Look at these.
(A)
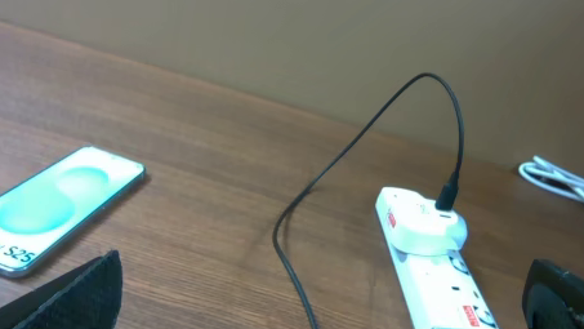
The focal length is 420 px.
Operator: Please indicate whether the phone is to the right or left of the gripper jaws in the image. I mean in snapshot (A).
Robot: Left.
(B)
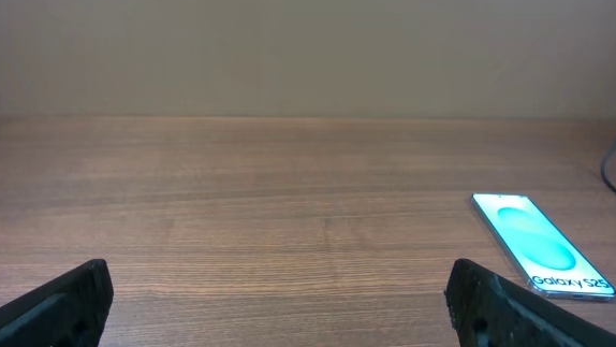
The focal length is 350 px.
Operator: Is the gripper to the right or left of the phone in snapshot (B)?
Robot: Left.
